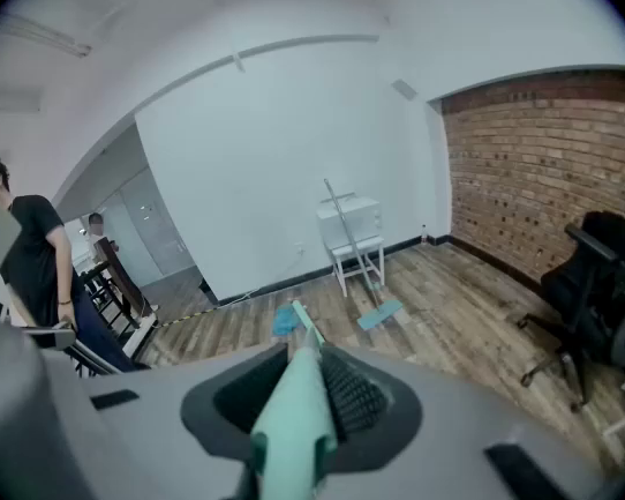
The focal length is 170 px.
Question: Depth estimate for the blue bag near [284, 321], please. [m] Roughly is fine. Tell me briefly.
Answer: 1.3 m.

Question: Please report the distance between the lens and the point at [230, 162]. [m] Roughly is fine. Tell me briefly.
Answer: Somewhere near 1.2 m.

Question: Compared with the point at [189, 285], is the point at [182, 176] closer to the camera?
Answer: yes

Question: Estimate how far the point at [182, 176] lies from the blue bag near [284, 321] in the physical scene. [m] Roughly is fine. Tell me briefly.
Answer: Just about 1.5 m.

Question: Determine the additional camera distance of the point at [390, 246] over the point at [243, 181]. [m] Roughly is fine. Tell me briefly.
Answer: Roughly 0.4 m farther from the camera.

